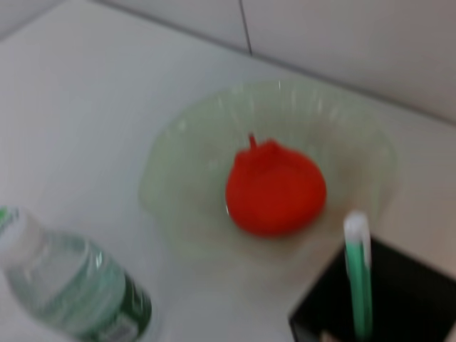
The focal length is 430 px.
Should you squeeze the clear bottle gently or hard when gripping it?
gently
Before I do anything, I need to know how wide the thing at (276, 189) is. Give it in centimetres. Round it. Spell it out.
Eight centimetres.
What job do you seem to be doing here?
moving an item at the dish
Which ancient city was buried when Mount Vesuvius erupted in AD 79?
Pompeii
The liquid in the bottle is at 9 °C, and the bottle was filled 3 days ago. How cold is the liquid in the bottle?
9 °C
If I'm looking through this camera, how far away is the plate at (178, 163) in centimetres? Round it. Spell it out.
Forty-two centimetres.
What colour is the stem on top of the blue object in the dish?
red
